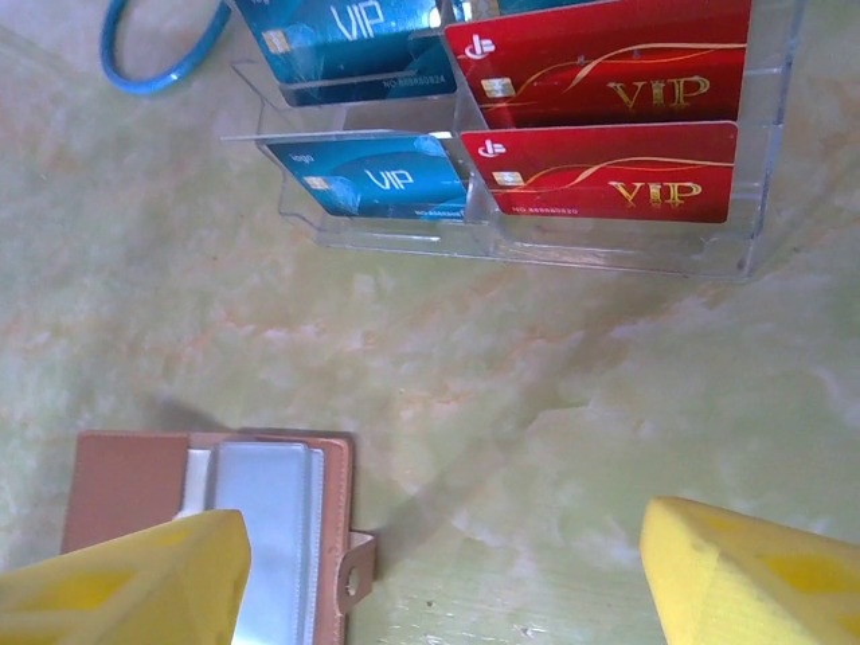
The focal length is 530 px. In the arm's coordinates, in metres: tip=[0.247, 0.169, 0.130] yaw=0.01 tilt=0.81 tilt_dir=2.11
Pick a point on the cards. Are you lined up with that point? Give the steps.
Cards: pixel (605, 135)
Going straight down, the gripper lands at: (592, 484)
Gap right in the picture ≈ 0.026 m
Gap up in the picture ≈ 0.107 m
Picture right, in the arm's axes = (cos(yaw), sin(yaw)) = (cos(0.01), sin(0.01)) = (1.000, 0.010)
Picture up, in the arm's axes = (-sin(yaw), cos(yaw)) = (-0.010, 1.000)
Move = gap right × picture right + gap up × picture up = 0.026 × (1.000, 0.010) + 0.107 × (-0.010, 1.000) = (0.025, 0.107) m
Target = tip + move = (0.247, 0.169) + (0.025, 0.107) = (0.272, 0.276) m
Length of the move = √(0.025² + 0.107²) = 0.110 m
Lined up (within 0.02 m)? 0.110 ≥ 0.02, so no
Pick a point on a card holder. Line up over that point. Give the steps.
Card holder: pixel (129, 479)
Going straight down, the gripper lands at: (592, 484)
Gap right in the picture ≈ -0.237 m
Gap up in the picture ≈ 0.003 m
Picture right, in the arm's axes = (cos(yaw), sin(yaw)) = (cos(0.01), sin(0.01)) = (1.000, 0.010)
Picture up, in the arm's axes = (-sin(yaw), cos(yaw)) = (-0.010, 1.000)
Move = gap right × picture right + gap up × picture up = -0.237 × (1.000, 0.010) + 0.003 × (-0.010, 1.000) = (-0.237, 0.001) m
Target = tip + move = (0.247, 0.169) + (-0.237, 0.001) = (0.010, 0.170) m
Length of the move = √((-0.237)² + 0.001²) = 0.237 m
Lined up already (within 0.02 m)? 0.237 ≥ 0.02, so no
